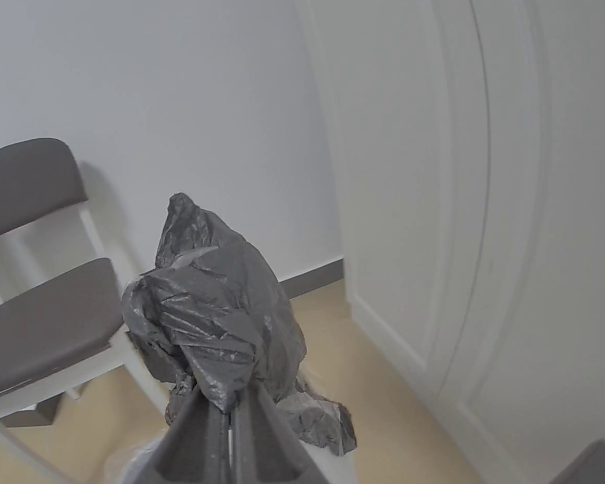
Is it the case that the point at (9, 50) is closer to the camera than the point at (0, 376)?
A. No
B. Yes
A
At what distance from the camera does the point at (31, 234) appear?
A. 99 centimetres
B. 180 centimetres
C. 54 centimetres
C
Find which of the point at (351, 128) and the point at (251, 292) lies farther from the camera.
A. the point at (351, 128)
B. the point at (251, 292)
A
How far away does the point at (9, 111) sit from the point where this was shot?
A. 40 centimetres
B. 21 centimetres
A
